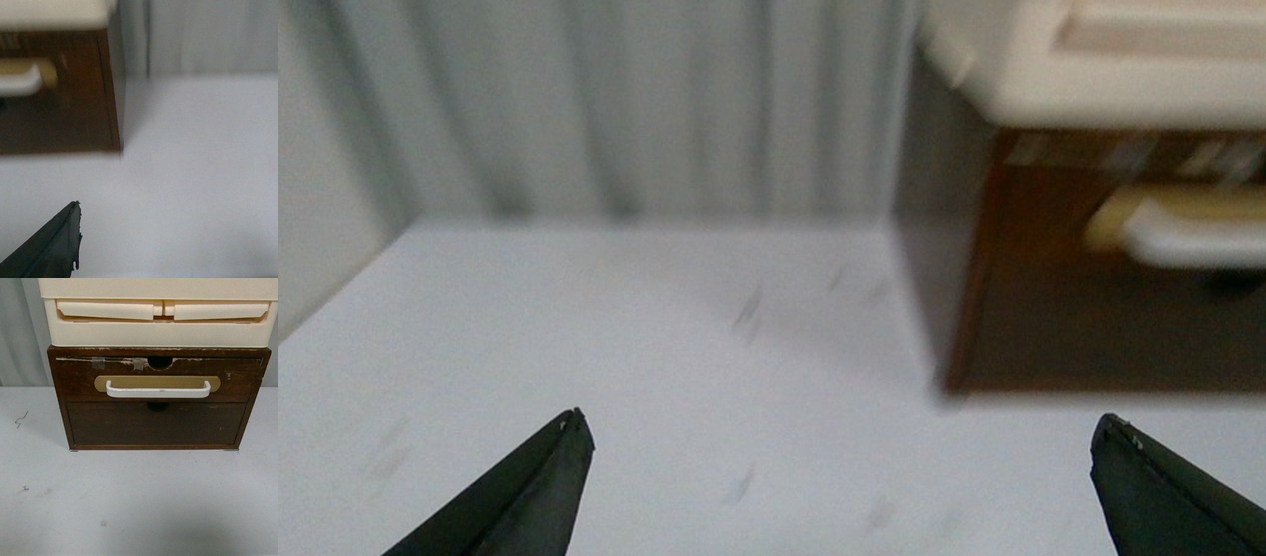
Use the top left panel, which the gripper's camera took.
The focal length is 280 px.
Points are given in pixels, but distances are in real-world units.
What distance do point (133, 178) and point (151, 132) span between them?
123 millimetres

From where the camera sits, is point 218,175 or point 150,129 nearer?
point 218,175

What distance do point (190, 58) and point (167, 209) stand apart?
1.289 ft

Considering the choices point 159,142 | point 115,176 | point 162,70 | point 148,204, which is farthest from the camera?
point 162,70

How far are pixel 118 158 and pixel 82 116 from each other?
10.4 cm

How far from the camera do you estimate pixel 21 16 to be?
1.081 ft

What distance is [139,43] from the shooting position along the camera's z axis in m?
0.620

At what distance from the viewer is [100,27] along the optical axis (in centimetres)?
34.1

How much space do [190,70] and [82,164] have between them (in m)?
0.366

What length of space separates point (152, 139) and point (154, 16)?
263 millimetres

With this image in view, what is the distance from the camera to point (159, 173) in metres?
0.451

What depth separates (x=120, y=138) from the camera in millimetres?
465

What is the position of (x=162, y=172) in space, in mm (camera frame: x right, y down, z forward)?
(39, 55, 454)

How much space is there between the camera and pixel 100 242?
36.3cm

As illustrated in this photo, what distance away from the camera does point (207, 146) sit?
1.641ft

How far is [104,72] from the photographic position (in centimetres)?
37.4

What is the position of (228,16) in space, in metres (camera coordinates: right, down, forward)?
(0.191, -0.261, 0.575)

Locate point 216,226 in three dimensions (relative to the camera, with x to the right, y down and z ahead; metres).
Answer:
(0.107, 0.120, 0.370)

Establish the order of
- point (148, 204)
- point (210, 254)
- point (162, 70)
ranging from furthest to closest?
point (162, 70)
point (148, 204)
point (210, 254)

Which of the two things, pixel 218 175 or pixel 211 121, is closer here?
pixel 218 175

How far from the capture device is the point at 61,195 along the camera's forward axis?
426 mm

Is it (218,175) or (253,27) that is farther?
(253,27)

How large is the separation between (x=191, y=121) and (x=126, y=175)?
0.624ft
